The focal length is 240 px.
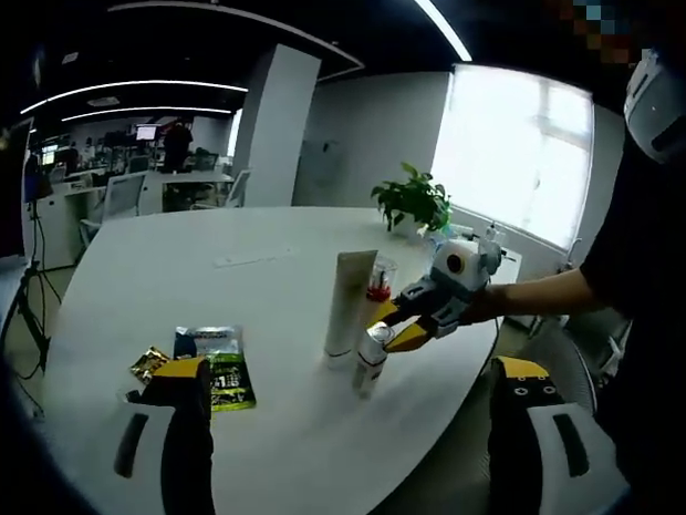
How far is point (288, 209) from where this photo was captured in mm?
1220

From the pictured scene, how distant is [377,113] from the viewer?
2826mm

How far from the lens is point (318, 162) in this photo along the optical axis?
3.766m

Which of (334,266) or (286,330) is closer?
(286,330)

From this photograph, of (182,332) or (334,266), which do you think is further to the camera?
(334,266)

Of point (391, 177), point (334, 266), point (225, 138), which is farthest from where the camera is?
point (225, 138)

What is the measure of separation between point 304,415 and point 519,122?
281.2cm

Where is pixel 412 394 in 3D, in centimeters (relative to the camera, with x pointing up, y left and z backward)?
(-20.3, -10.0, -29.3)

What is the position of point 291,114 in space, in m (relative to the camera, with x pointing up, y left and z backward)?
(1.878, 0.696, -2.629)

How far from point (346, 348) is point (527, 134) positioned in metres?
2.642

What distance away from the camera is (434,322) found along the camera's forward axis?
0.827 feet

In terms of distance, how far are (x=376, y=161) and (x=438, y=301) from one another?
3024 mm

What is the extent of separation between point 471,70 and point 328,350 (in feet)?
10.436

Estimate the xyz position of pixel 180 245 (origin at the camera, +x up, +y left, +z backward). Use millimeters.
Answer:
(36, 492, -586)

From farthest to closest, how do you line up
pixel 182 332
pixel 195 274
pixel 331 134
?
pixel 331 134 > pixel 195 274 > pixel 182 332

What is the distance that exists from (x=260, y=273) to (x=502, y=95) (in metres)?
2.857

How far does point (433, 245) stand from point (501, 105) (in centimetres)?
210.2

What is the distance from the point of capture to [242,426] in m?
0.203

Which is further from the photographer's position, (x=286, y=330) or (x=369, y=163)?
(x=369, y=163)

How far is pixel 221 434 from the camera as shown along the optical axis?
18.3cm

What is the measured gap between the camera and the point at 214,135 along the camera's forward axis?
499.4 centimetres

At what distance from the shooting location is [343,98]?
126.90 inches

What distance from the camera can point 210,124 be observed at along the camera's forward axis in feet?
15.637
